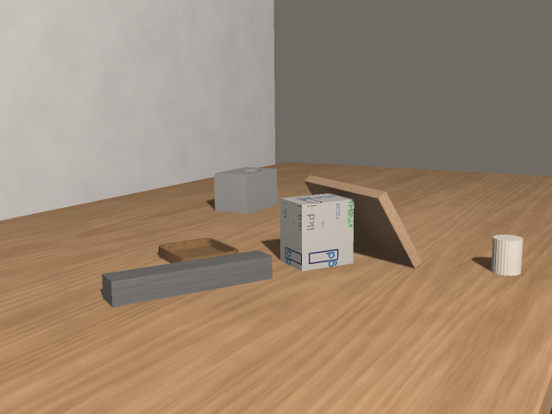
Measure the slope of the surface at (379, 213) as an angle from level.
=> 58 degrees
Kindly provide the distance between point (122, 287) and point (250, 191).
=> 15in
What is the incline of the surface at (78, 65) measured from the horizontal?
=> 90 degrees
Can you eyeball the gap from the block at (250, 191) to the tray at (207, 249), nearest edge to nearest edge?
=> 8in
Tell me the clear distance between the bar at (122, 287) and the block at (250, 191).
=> 11in
